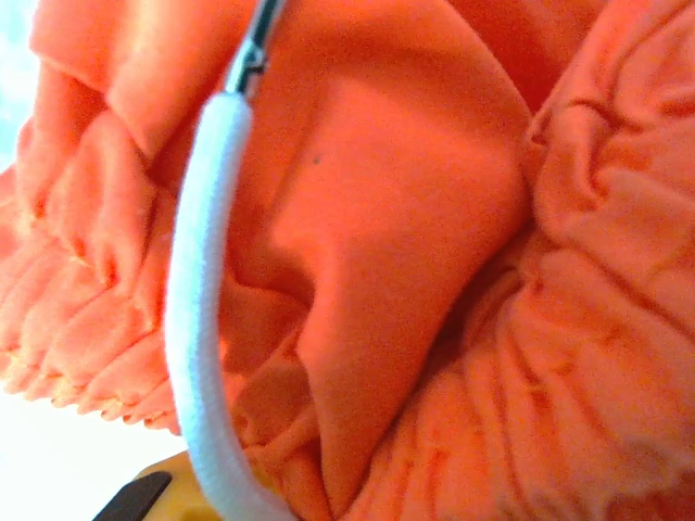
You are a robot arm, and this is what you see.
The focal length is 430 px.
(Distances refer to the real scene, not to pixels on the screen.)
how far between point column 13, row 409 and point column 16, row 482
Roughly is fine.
Roughly 6 cm.

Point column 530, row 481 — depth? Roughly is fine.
The depth is 6 cm.

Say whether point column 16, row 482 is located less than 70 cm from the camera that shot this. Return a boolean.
true

